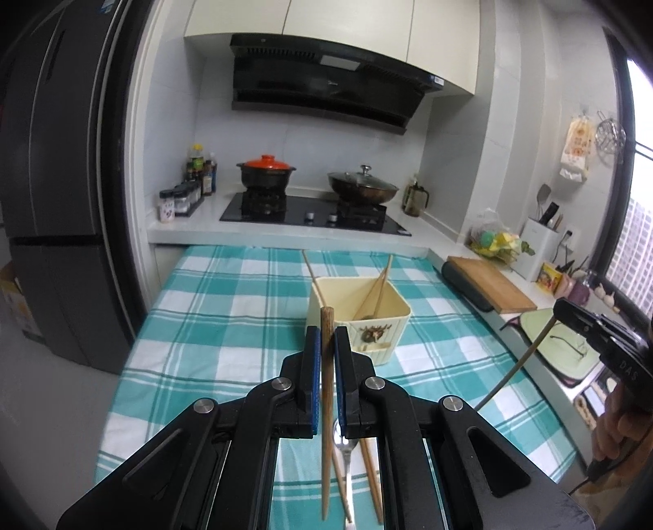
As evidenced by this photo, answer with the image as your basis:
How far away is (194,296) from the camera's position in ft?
1.78

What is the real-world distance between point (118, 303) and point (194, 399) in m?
0.70

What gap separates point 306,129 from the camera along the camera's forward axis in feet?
3.75

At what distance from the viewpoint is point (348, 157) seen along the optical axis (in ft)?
4.12

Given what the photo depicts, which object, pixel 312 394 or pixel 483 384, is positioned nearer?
pixel 312 394

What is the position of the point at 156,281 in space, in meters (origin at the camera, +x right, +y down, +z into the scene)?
(-0.614, 0.041, 0.778)

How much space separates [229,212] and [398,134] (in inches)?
37.37

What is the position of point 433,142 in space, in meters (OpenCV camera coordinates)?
(0.609, -0.709, 1.183)

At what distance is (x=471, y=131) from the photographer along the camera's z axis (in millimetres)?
887

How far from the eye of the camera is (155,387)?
0.31m

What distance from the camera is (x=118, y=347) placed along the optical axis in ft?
2.68

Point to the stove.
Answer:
(314,212)

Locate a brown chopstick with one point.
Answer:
(327, 408)

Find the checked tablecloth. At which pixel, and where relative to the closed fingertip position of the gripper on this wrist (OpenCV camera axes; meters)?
(228,310), offset (-0.211, 0.054, 0.393)

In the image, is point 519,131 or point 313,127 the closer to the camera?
point 519,131

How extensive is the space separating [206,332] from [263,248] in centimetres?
39.8

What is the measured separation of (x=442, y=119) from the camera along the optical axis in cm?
107.4

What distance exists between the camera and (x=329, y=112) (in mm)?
1040

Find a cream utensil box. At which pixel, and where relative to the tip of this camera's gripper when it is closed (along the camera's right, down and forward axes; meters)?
(359,322), offset (0.054, 0.045, 0.245)

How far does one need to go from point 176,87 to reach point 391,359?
113.9 cm

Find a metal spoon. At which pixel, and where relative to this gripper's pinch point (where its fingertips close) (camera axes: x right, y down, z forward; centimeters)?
[345,453], offset (3.0, 22.8, 16.1)

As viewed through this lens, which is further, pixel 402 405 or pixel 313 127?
pixel 313 127
